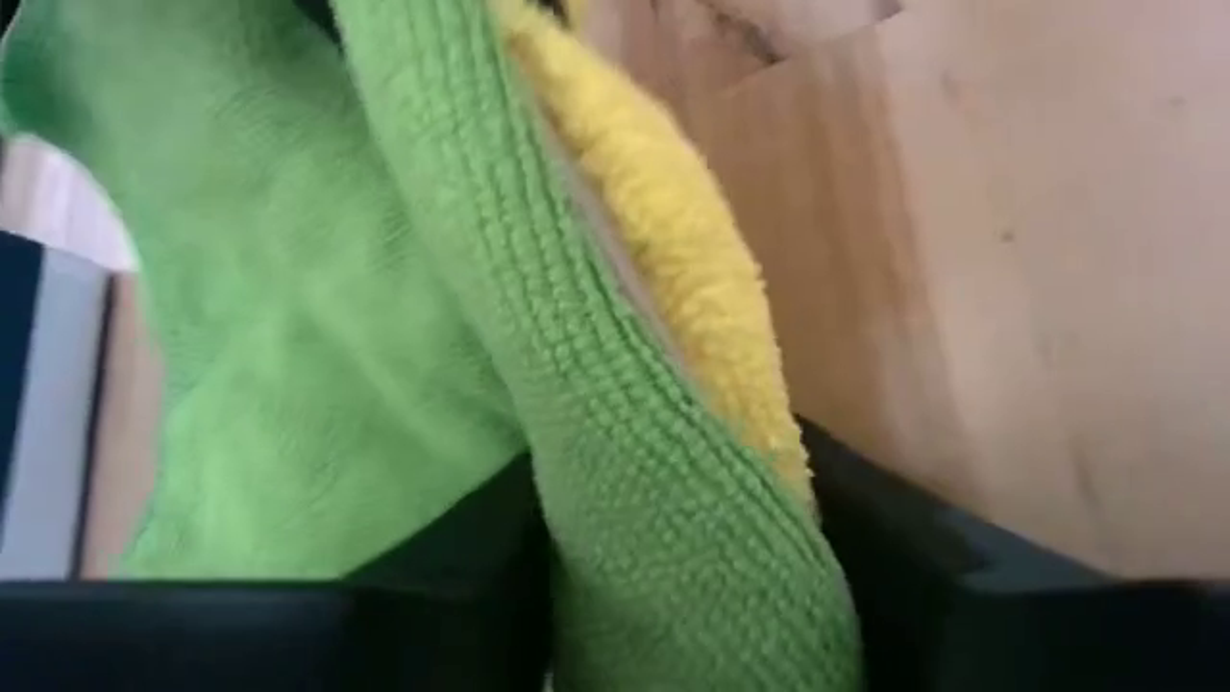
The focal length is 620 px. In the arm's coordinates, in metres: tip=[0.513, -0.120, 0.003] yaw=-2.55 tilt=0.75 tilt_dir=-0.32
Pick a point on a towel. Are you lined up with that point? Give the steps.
Towel: pixel (664, 483)
Going straight down, the gripper lands at: (677, 460)
Gap right in the image: about 0.015 m (measured in the arm's xy plane; from this camera angle, the point appears left of the landing spot)
Gap up in the image: about -0.005 m
Image right, in the arm's axes = (cos(yaw), sin(yaw)) = (cos(-2.55), sin(-2.55)) = (-0.830, -0.558)
Image up, in the arm's axes = (-sin(yaw), cos(yaw)) = (0.558, -0.830)
Move = gap right * image right + gap up * image up = 0.015 * (-0.830, -0.558) + (-0.005) * (0.558, -0.830) = (-0.015, -0.004) m
Target = tip + move = (0.513, -0.120) + (-0.015, -0.004) = (0.498, -0.124) m
Length of the move = sqrt((-0.015)^2 + (-0.004)^2) = 0.016 m
Lined up (within 0.02 m)? 0.016 < 0.02, so yes
